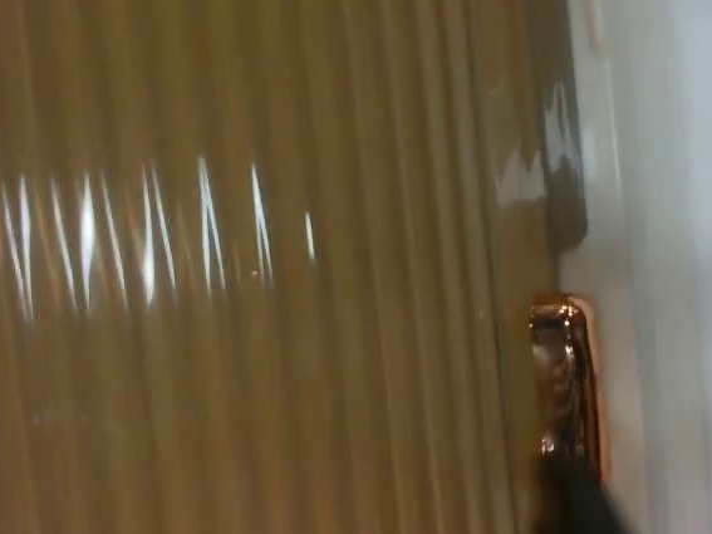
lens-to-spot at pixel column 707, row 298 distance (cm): 28
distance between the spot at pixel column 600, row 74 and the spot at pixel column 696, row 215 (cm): 13
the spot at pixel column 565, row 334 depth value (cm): 16
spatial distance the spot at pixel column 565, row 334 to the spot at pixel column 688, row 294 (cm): 14
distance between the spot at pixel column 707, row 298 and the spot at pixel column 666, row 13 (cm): 10
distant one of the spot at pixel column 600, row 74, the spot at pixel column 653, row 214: spot at pixel column 653, row 214
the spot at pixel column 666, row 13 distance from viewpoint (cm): 28
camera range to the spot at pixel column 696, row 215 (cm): 28
